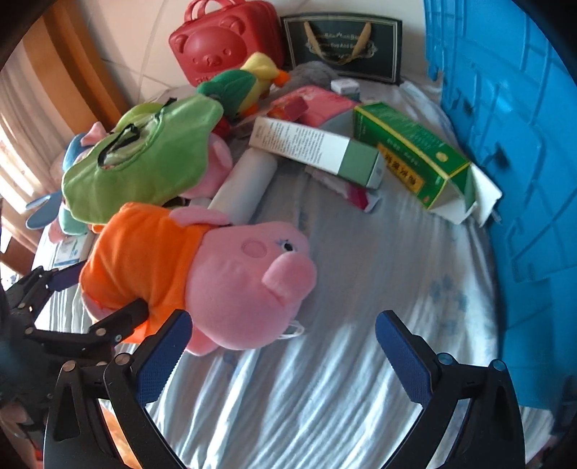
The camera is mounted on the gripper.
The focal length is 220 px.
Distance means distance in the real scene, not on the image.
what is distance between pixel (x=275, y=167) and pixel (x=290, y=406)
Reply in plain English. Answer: Between pixel (x=275, y=167) and pixel (x=290, y=406), the distance is 24.4 centimeters.
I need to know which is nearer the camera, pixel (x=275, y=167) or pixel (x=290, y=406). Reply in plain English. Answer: In the depth comparison of pixel (x=275, y=167) and pixel (x=290, y=406), the closer one is pixel (x=290, y=406).
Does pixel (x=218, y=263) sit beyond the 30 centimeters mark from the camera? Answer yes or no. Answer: No
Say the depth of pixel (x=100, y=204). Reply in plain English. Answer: The distance between the lens and pixel (x=100, y=204) is 16.8 centimeters.
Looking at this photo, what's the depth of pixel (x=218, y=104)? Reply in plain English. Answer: The camera is separated from pixel (x=218, y=104) by 21.1 centimeters.
